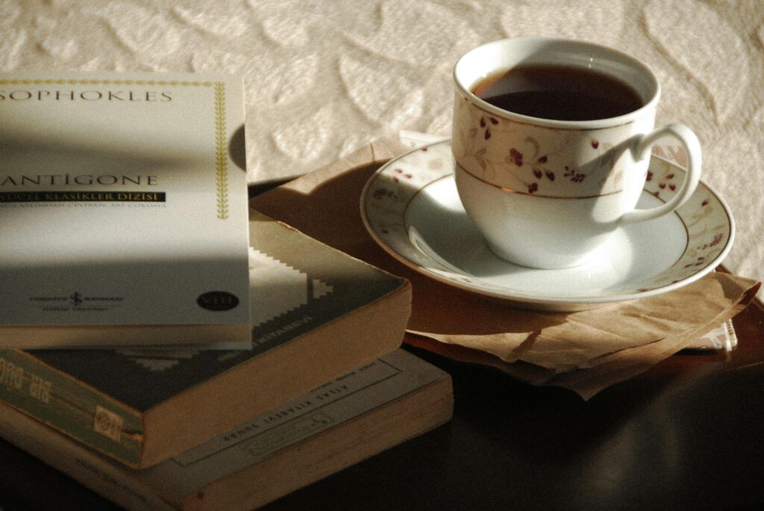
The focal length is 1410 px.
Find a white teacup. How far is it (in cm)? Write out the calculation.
Location: (557, 157)
Edges: (453, 131), (692, 191)
Size in the image = sqrt((692 - 453)**2 + (191 - 131)**2) = 246 px
Actual size ~ 9.8 cm
Distance from the camera = focal length * actual size / size in the image = 1410 * 9.8 / 246 = 56.2 cm
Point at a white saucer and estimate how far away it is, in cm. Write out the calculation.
Location: (471, 265)
Edges: (363, 220), (721, 256)
Size in the image = sqrt((721 - 363)**2 + (256 - 220)**2) = 360 px
Actual size ~ 14.9 cm
Distance from the camera = focal length * actual size / size in the image = 1410 * 14.9 / 360 = 58.4 cm
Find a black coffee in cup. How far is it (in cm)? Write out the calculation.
Location: (558, 93)
Edges: (472, 87), (642, 99)
Size in the image = sqrt((642 - 472)**2 + (99 - 87)**2) = 170 px
Actual size ~ 7.0 cm
Distance from the camera = focal length * actual size / size in the image = 1410 * 7.0 / 170 = 58.1 cm
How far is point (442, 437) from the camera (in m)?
0.511
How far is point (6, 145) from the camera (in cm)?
53.3
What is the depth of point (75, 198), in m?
0.511
